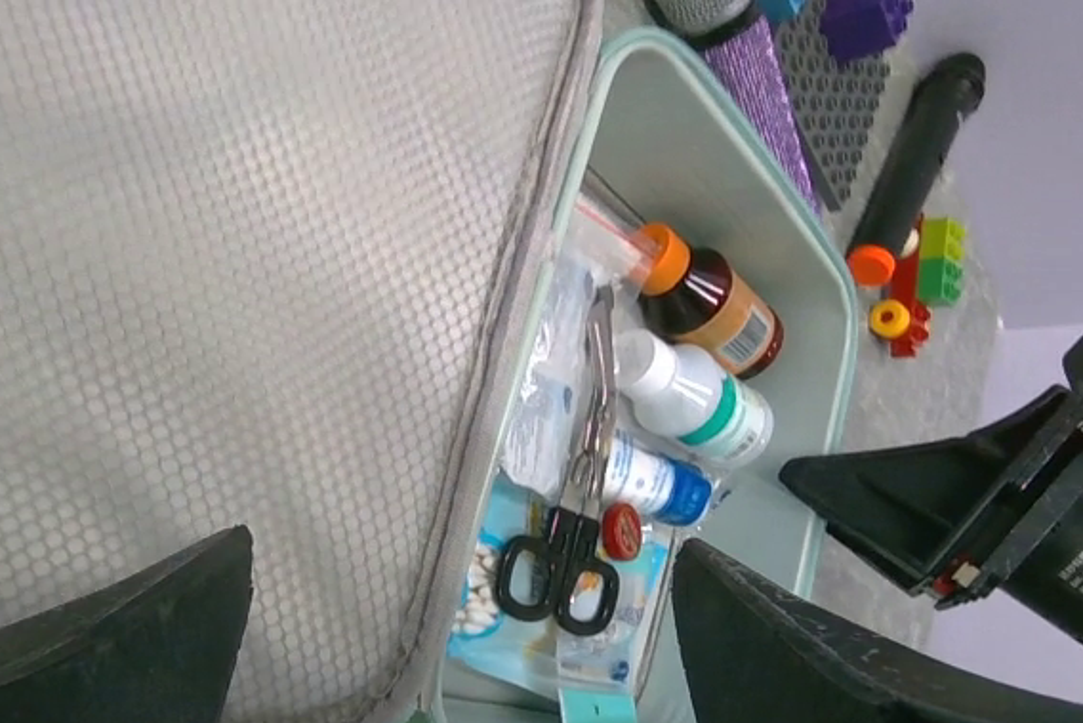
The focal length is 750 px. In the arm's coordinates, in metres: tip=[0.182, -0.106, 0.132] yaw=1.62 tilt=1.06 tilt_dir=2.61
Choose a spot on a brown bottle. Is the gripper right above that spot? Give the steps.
Brown bottle: at (714, 304)
Where the gripper would land: (338, 526)
Error right in the image: about 0.209 m
Error up in the image: about 0.078 m
Image right, in the arm's axes = (cos(yaw), sin(yaw)) = (cos(1.62), sin(1.62)) = (-0.049, 0.999)
Image up, in the arm's axes = (-sin(yaw), cos(yaw)) = (-0.999, -0.049)
Move = error right * image right + error up * image up = 0.209 * (-0.049, 0.999) + 0.078 * (-0.999, -0.049) = (-0.088, 0.205) m
Goal = tip + move = (0.182, -0.106) + (-0.088, 0.205) = (0.094, 0.099) m
Length of the move = sqrt((-0.088)^2 + 0.205^2) = 0.223 m
Lined up (within 0.02 m)? 0.223 >= 0.02, so no
